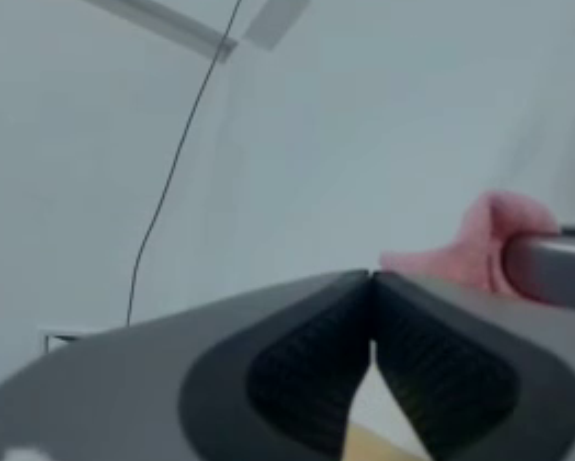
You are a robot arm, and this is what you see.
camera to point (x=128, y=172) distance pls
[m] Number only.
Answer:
0.769
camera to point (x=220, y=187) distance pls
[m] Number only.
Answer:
0.874
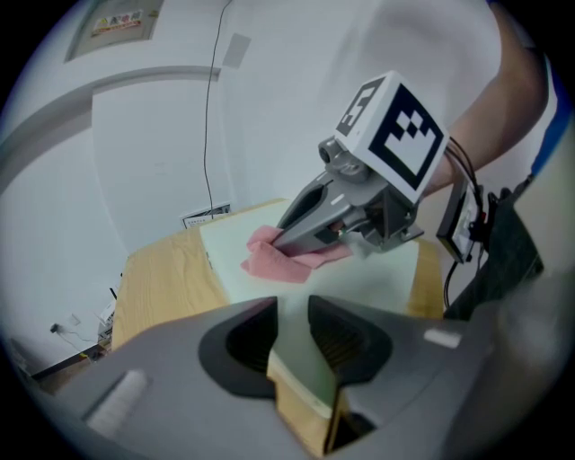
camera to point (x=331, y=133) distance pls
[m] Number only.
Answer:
0.345
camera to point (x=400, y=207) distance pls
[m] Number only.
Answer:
0.084
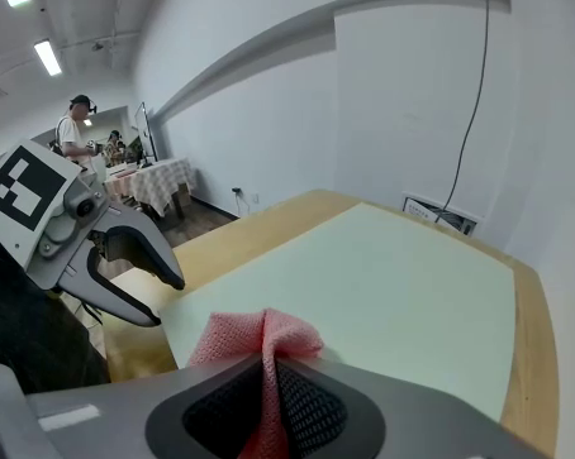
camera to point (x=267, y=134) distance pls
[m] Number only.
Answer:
1.282
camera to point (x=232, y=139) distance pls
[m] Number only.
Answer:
1.569
